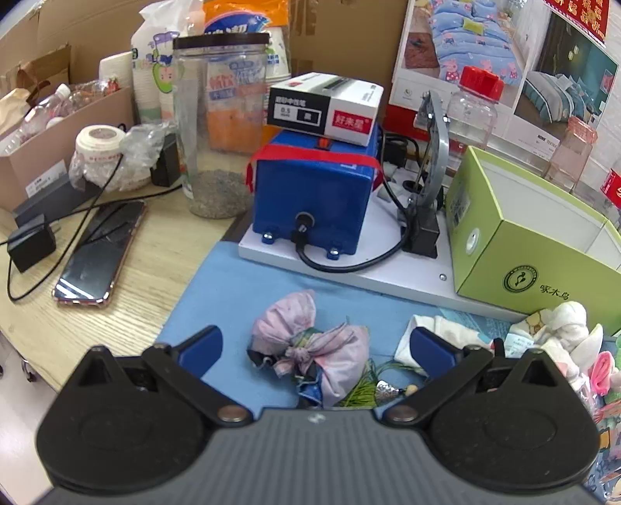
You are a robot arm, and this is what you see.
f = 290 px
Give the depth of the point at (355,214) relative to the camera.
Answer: 9.5 inches
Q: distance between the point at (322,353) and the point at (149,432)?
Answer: 5.3 inches
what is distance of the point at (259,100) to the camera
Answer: 9.8 inches
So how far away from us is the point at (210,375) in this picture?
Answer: 7.3 inches
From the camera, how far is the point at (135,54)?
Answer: 12.4 inches
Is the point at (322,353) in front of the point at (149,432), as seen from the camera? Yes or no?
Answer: no
